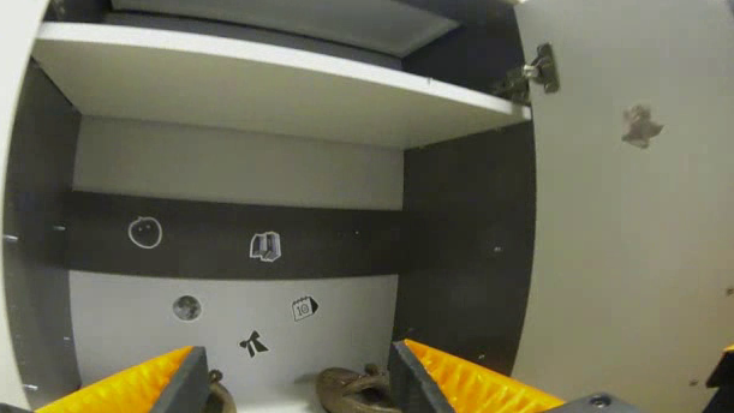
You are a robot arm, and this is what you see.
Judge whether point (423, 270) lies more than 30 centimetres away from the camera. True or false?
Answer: true
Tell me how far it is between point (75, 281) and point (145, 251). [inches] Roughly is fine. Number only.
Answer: 4
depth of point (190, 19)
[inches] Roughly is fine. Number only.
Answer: 18
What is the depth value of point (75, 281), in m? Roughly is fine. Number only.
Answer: 0.38
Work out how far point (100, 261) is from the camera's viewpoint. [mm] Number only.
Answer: 399
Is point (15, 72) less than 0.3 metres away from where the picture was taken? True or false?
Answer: true
